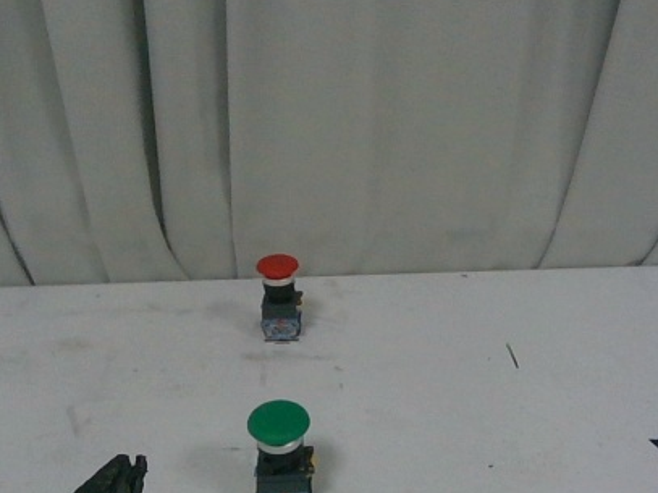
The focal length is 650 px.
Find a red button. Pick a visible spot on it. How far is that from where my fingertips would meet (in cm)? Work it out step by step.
Where the fingertips would meet: at (375, 457), depth: about 10.0 cm
Red button: at (278, 265), depth: about 57.6 cm
Ahead = object depth - fingertip depth = 57.6 - 10.0 = 47.6 cm
Right of the fingertips: about -4.9 cm
Down from the fingertips: about -6.5 cm
Total distance = sqrt(ahead^2 + right^2 + down^2) = sqrt(47.6^2 + (-4.9)^2 + (-6.5)^2) = 48.3 cm
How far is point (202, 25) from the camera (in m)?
0.541
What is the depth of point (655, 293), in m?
0.659
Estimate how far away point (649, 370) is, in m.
0.549
